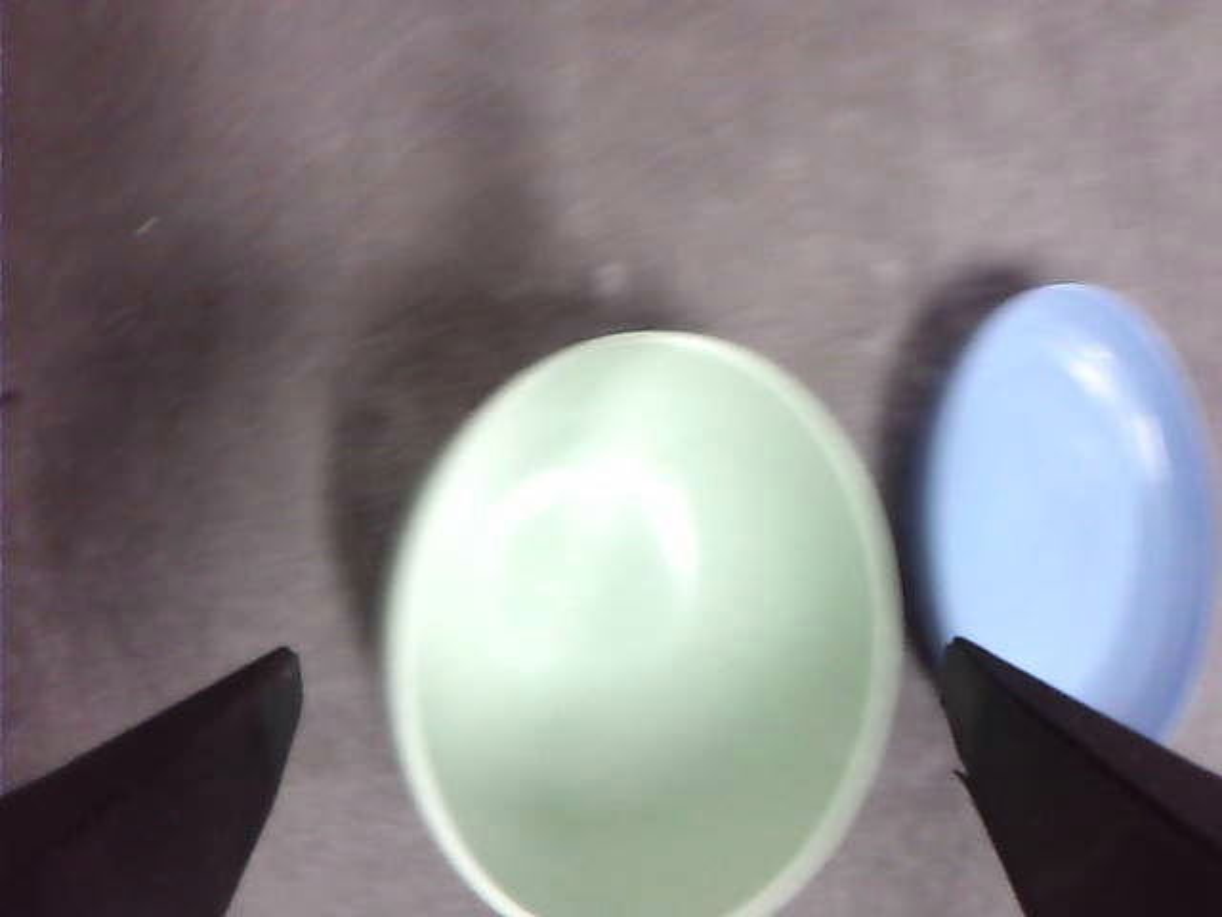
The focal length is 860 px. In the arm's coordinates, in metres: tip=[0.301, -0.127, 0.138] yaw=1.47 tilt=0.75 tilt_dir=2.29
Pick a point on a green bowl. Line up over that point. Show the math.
Green bowl: pixel (638, 619)
Going straight down, the gripper lands at: (389, 641)
Error right in the picture ~ 0.071 m
Error up in the picture ~ 0.003 m
Picture right, in the arm's axes = (cos(yaw), sin(yaw)) = (cos(1.47), sin(1.47)) = (0.101, 0.995)
Picture up, in the arm's axes = (-sin(yaw), cos(yaw)) = (-0.995, 0.101)
Move = error right * picture right + error up * picture up = 0.071 * (0.101, 0.995) + 0.003 * (-0.995, 0.101) = (0.004, 0.071) m
Goal = tip + move = (0.301, -0.127) + (0.004, 0.071) = (0.305, -0.056) m
Distance to move = sqrt(0.004**2 + 0.071**2) = 0.071 m
Lined up before the move (within 0.02 m)? 0.071 >= 0.02, so no
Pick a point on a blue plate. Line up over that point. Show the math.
Blue plate: pixel (1068, 495)
Going straight down, the gripper lands at: (389, 641)
Error right in the picture ~ 0.289 m
Error up in the picture ~ 0.052 m
Picture right, in the arm's axes = (cos(yaw), sin(yaw)) = (cos(1.47), sin(1.47)) = (0.101, 0.995)
Picture up, in the arm's axes = (-sin(yaw), cos(yaw)) = (-0.995, 0.101)
Move = error right * picture right + error up * picture up = 0.289 * (0.101, 0.995) + 0.052 * (-0.995, 0.101) = (-0.023, 0.293) m
Goal = tip + move = (0.301, -0.127) + (-0.023, 0.293) = (0.278, 0.166) m
Distance to move = sqrt((-0.023)**2 + 0.293**2) = 0.294 m
Lined up before the move (within 0.02 m)? 0.294 >= 0.02, so no
